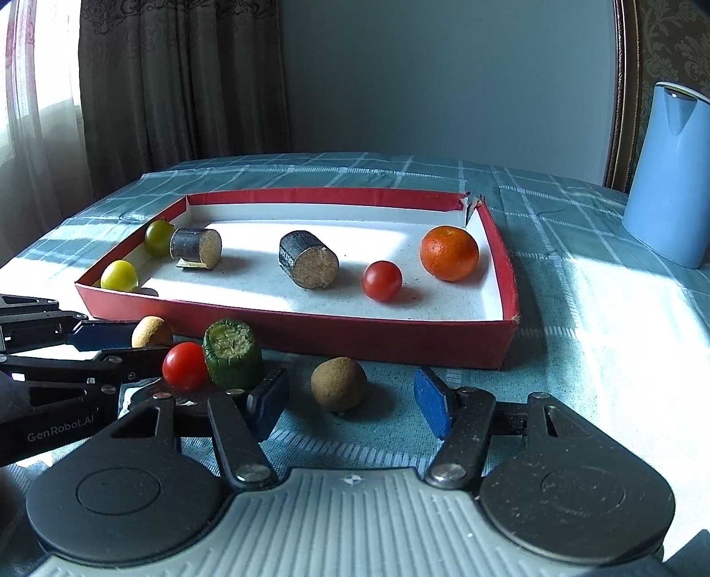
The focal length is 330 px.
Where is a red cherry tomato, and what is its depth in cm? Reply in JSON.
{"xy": [380, 281], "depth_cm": 21.2}
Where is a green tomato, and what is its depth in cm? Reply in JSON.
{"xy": [119, 275], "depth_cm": 21.6}
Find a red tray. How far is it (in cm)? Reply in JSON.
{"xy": [437, 323], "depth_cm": 15.2}
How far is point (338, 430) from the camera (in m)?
0.141
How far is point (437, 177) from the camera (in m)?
0.457
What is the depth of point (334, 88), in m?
1.084
